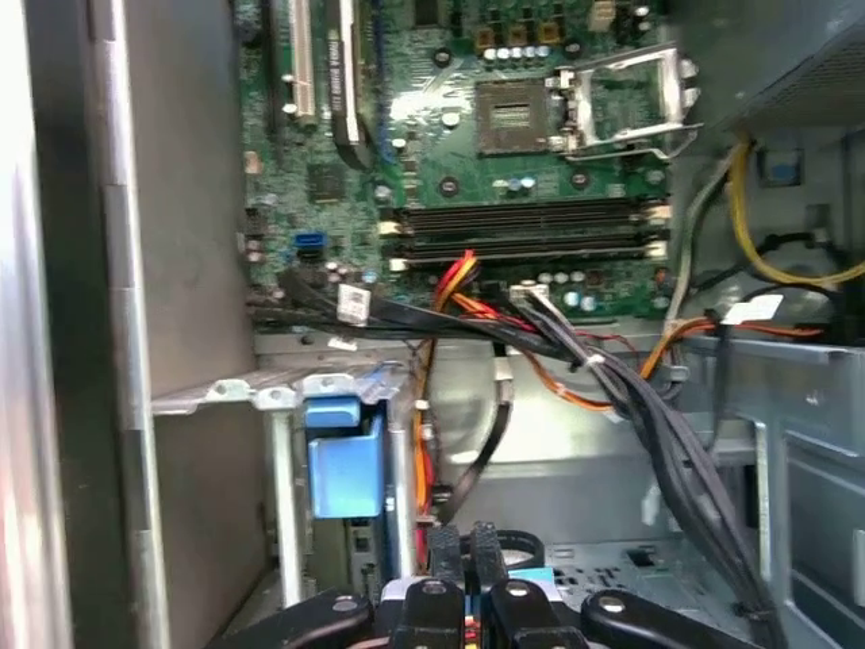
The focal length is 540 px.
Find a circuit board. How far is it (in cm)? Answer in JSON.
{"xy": [457, 108], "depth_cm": 30.9}
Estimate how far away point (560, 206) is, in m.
0.303
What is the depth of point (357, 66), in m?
0.243
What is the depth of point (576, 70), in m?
0.300
